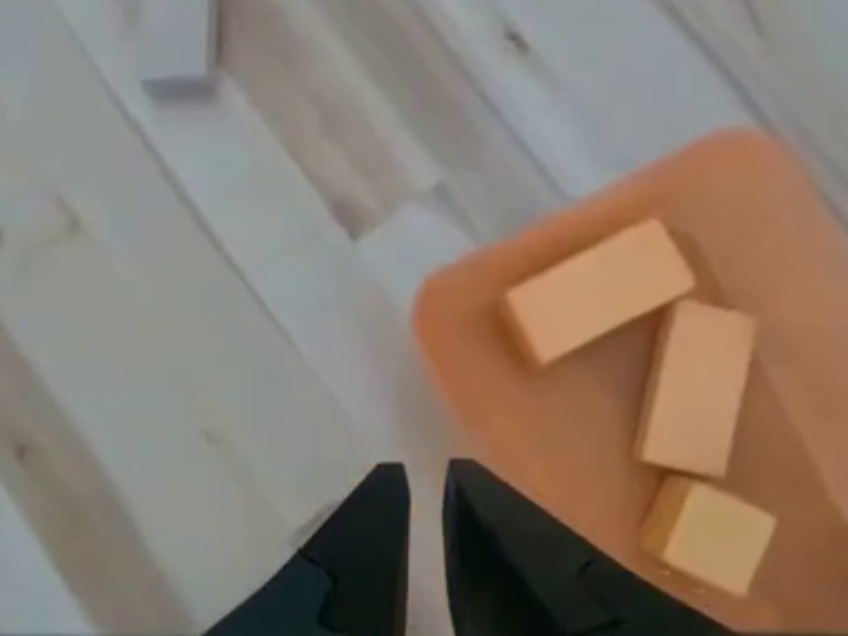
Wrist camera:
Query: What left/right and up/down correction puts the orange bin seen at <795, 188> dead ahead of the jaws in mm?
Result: 161 millimetres right, 25 millimetres up
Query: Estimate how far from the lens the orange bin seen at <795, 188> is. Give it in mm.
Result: 281 millimetres
